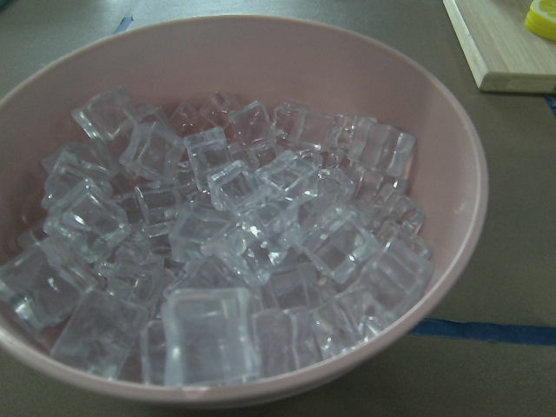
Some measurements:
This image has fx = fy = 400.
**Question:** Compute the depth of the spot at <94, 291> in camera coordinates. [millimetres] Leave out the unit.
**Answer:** 141

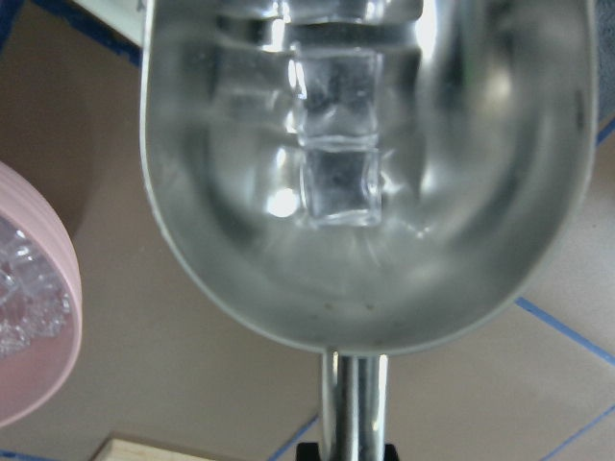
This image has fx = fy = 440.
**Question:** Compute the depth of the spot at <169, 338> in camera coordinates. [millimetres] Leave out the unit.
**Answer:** 387

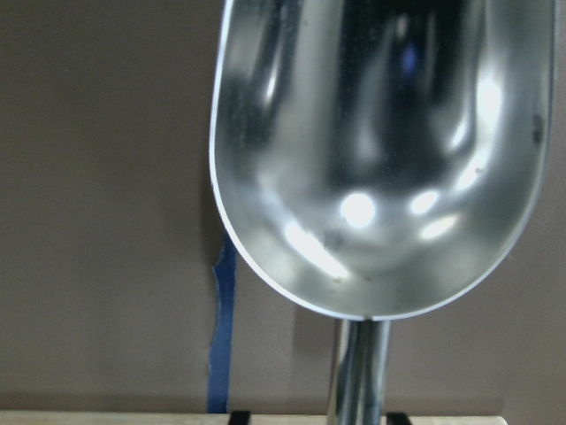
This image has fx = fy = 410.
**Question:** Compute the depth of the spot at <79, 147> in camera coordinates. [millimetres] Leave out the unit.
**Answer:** 147

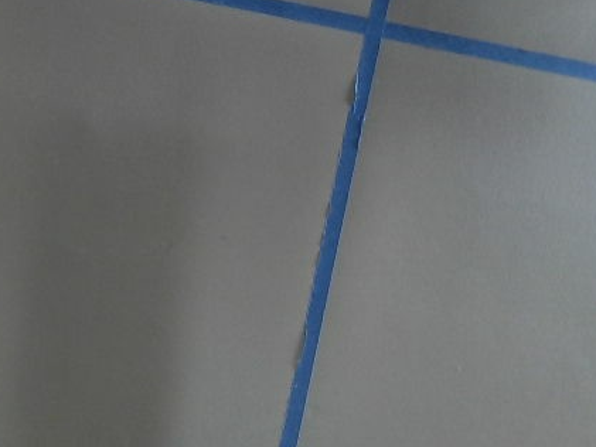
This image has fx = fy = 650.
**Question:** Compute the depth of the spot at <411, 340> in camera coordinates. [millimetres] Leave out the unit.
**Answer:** 393

